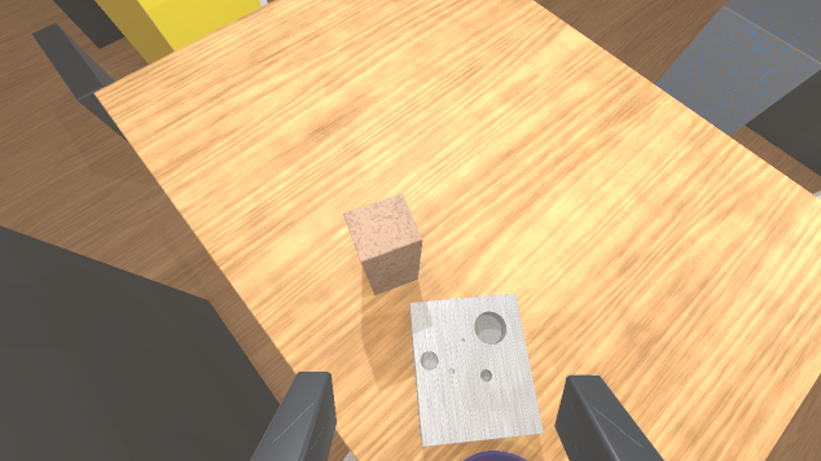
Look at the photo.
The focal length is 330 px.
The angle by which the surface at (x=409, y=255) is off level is 90°.
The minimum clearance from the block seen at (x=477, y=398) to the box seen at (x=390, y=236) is 40 millimetres.
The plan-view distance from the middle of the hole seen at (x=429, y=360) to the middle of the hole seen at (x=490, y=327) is 89 millimetres.
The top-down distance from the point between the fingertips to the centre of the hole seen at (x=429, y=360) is 26 millimetres.
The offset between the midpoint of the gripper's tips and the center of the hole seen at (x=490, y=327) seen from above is 113 millimetres.
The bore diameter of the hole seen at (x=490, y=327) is 42 millimetres.
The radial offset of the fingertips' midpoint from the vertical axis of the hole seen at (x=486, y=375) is 85 millimetres.
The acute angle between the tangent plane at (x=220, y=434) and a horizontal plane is 90°.
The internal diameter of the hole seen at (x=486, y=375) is 14 millimetres.
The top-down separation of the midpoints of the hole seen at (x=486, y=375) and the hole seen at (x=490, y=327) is 58 millimetres.
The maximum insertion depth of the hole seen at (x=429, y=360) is 12 millimetres.
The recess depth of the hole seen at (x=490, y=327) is 25 millimetres.
